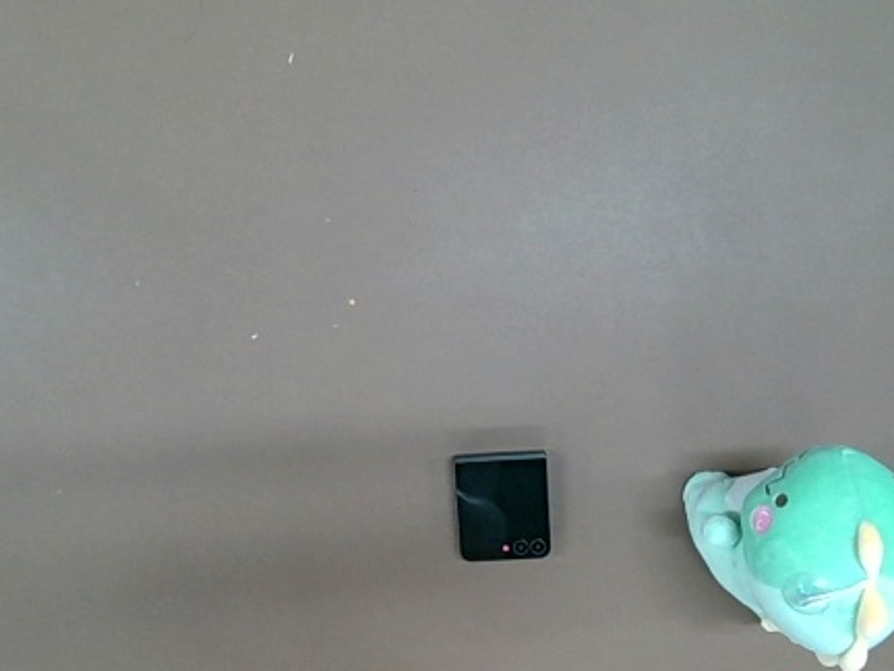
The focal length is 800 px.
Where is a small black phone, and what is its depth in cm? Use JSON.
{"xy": [501, 489], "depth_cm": 61.5}
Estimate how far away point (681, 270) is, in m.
0.596
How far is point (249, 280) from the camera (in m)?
0.611
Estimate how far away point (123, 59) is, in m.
0.589
